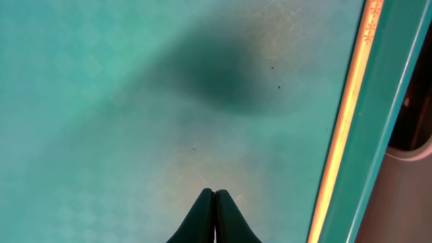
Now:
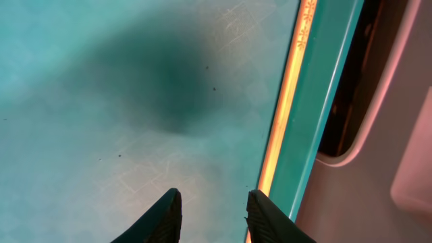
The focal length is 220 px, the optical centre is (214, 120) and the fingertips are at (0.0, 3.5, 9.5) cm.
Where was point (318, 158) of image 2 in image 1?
[389, 152]
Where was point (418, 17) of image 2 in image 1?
out of view
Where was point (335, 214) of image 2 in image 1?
[410, 210]
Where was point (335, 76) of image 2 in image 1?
[407, 69]
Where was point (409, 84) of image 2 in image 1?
out of view
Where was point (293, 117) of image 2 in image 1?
[359, 111]
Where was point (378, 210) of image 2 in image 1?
out of view
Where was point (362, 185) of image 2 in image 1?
out of view
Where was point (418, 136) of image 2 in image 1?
out of view
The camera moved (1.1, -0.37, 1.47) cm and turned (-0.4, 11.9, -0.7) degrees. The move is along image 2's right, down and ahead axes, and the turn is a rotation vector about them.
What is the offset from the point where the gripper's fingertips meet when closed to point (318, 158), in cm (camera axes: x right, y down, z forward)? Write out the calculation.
Match in image 1: (389, 152)
Lens distortion: small
Corrected for the turn = (389, 152) rotated by (0.4, -11.9, 0.7) degrees = (324, 148)
Shift in y = 148 - 158 = -10 px
Pixels from centre = 148 - 120 = 28 px
Depth = (focal length * move down - pixels from centre * move ahead) / shift = (220 * (-0.37) - 28 * 1.47) / (-10) = (-81.4 - 41.16) / (-10) = -122.56 / (-10) = 12.3 cm
Right of the camera = (x - centre x) * depth / focal length = (318 - 214) * 12.3 / 220 = 5.8 cm
Down from the camera = (y - centre y) * depth / focal length = (158 - 120) * 12.3 / 220 = 2.1 cm
Offset = (right, down, depth) - fingertips = (5.8, 2.1, 12.3) - (0.0, 3.5, 9.5) = (5.8, -1.4, 2.8) cm
Is that point where the fingertips would close? no
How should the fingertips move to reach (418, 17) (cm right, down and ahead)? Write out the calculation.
Match in image 1: out of view, so can't triangulate
Depth: about 8.2 cm
Right of the camera = (x - centre x) * depth / focal length = (418 - 214) * 8.2 / 220 = 7.6 cm
Down from the camera = (y - centre y) * depth / focal length = (17 - 120) * 8.2 / 220 = -3.8 cm
Offset = (right, down, depth) - fingertips = (7.6, -3.8, 8.2) - (0.0, 3.5, 9.5) = (7.6, -7.3, -1.3) cm
Is that point where the fingertips would close? no
